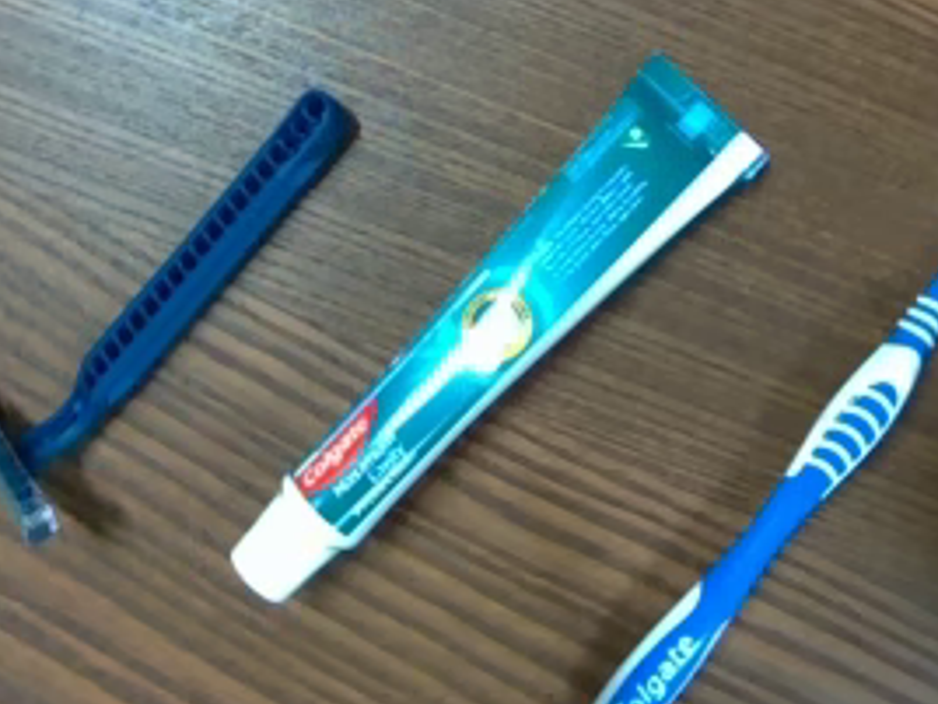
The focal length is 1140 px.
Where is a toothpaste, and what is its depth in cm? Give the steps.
Location: (670, 152)
Endpoints: (241, 577), (711, 107)
Size in the image = sqrt((711 - 241)**2 + (577 - 107)**2) = 665 px
Physical size ~ 14.5 cm
Depth = focal length * physical size / size in the image = 1140 * 14.5 / 665 = 24.9 cm
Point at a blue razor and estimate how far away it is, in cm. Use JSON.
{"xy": [295, 155], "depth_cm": 25.0}
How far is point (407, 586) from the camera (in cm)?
26.1
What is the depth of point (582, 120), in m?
0.258
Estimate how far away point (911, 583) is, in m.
0.259
